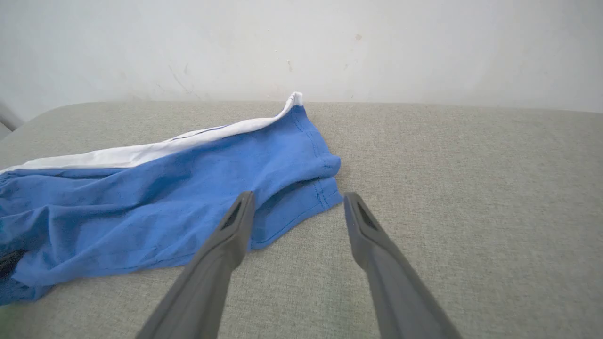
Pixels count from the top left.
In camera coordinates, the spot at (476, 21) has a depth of 33.0 centimetres.
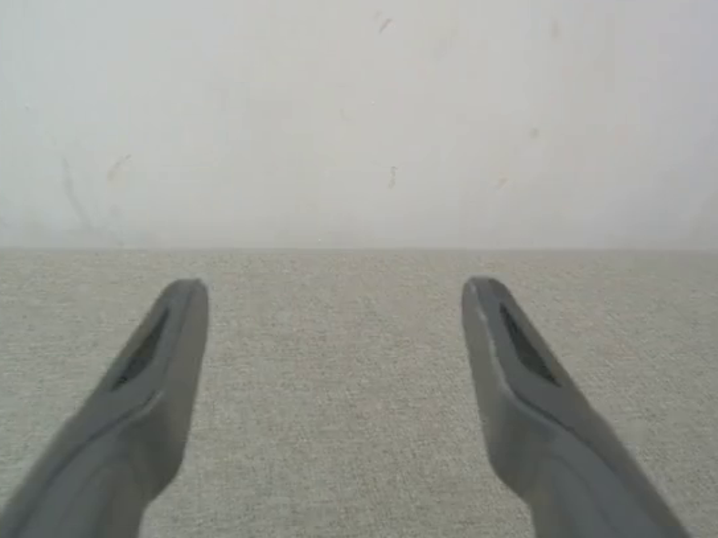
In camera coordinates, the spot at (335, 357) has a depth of 31.2 centimetres.
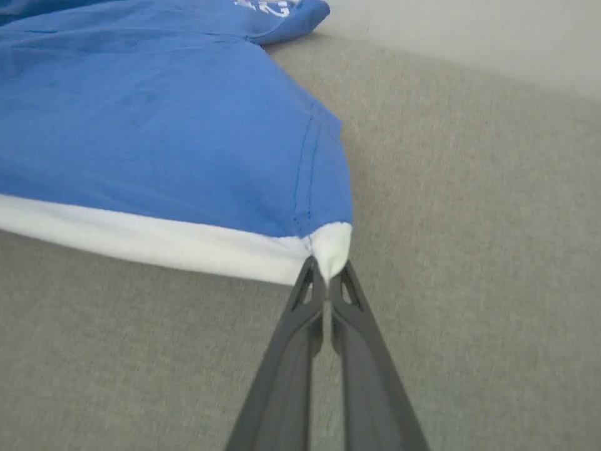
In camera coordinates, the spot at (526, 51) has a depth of 33.1 centimetres.
